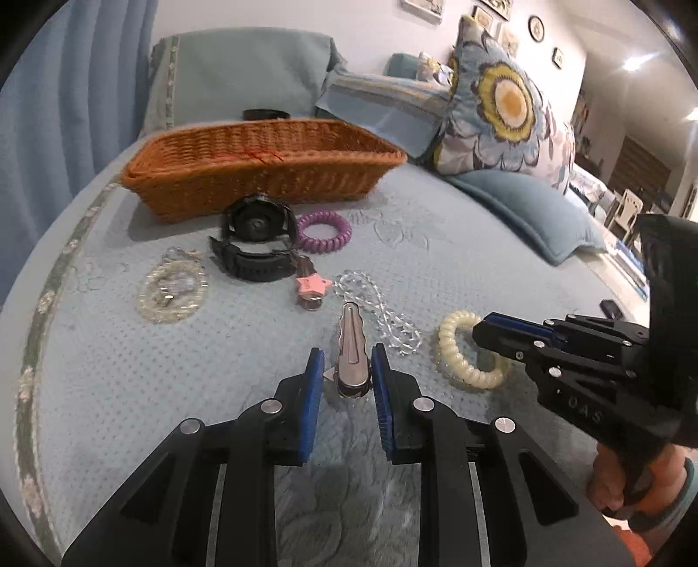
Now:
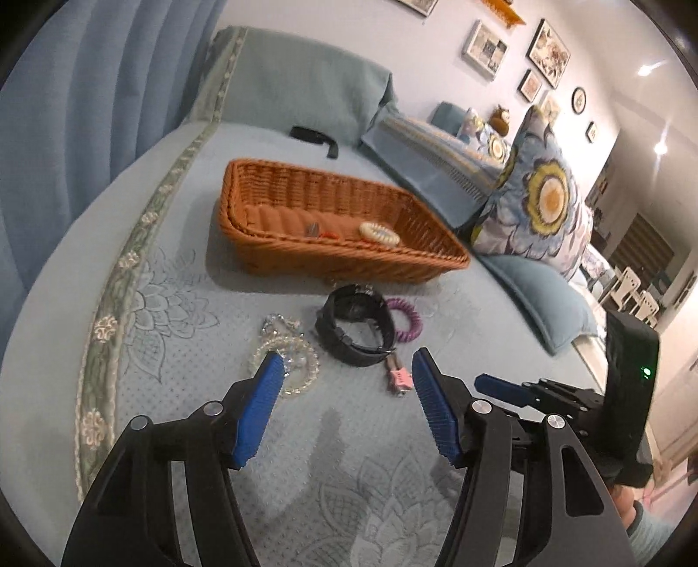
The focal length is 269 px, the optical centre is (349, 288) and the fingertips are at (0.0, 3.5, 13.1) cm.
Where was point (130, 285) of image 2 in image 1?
[68, 264]
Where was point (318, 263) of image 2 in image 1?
[218, 189]
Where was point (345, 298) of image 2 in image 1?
[242, 214]
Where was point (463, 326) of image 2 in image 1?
[419, 232]
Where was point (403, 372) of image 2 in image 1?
[313, 279]
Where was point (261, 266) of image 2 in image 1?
[167, 212]
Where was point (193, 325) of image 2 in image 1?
[105, 277]
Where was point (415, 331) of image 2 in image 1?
[342, 238]
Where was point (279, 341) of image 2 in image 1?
[168, 268]
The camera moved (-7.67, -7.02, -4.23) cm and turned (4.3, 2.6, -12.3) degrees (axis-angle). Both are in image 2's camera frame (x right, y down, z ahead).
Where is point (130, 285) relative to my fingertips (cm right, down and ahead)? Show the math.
In image 1: (68, 264)
Lens distortion: too large to triangulate
Depth by eye ≈ 18.5 cm
Right of the camera ≈ -20.0 cm
Down from the camera ≈ -0.3 cm
Offset = (right, down, depth) - fingertips = (-20.0, -0.3, 18.5) - (0.0, 3.5, 13.1) = (-20.0, -3.8, 5.4) cm
Would closing now pinch that exact spot? no
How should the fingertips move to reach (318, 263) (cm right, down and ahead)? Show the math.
In image 1: (218, 189)
Lens distortion: too large to triangulate
Depth by eye ≈ 24.5 cm
Right of the camera = (x - centre x) * depth / focal length = (318 - 349) * 24.5 / 269 = -2.8 cm
Down from the camera = (y - centre y) * depth / focal length = (263 - 288) * 24.5 / 269 = -2.3 cm
Offset = (right, down, depth) - fingertips = (-2.8, -2.3, 24.5) - (0.0, 3.5, 13.1) = (-2.8, -5.8, 11.4) cm
Would closing now pinch that exact spot? no
